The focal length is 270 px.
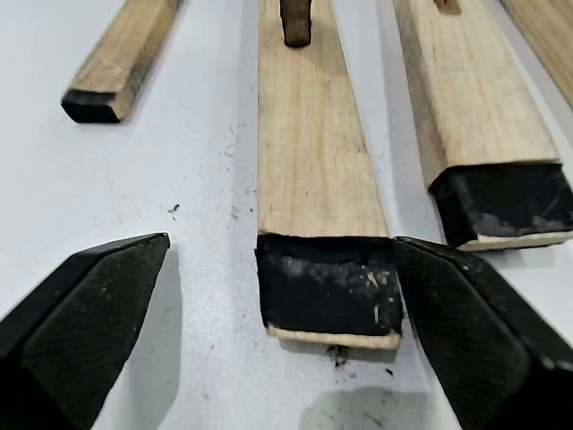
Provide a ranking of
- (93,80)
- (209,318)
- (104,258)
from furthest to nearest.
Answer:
(93,80) > (209,318) > (104,258)

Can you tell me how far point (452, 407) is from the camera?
65 millimetres

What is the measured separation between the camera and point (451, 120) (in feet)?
0.309

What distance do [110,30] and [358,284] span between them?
0.567 feet

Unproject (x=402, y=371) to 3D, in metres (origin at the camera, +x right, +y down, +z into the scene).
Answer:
(0.036, 0.044, 0.084)

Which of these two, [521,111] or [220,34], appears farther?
[220,34]

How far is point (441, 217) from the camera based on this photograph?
97 mm

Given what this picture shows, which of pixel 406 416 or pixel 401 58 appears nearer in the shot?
pixel 406 416

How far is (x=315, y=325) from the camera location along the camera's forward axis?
0.073 meters

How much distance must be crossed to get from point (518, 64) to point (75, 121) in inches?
8.79

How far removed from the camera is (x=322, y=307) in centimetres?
7.4

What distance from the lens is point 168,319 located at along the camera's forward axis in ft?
0.303

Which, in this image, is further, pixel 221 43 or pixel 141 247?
pixel 221 43

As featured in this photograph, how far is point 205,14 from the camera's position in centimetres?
16.3

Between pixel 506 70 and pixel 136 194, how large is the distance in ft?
0.505

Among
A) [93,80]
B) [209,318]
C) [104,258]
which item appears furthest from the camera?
[93,80]

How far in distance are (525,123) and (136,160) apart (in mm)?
148

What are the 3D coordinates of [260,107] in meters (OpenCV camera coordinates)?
(-0.010, -0.047, 0.104)

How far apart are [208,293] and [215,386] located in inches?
1.15

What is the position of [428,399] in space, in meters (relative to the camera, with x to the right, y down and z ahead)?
(0.042, 0.051, 0.081)

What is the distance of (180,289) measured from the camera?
96mm

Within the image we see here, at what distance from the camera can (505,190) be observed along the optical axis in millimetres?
85
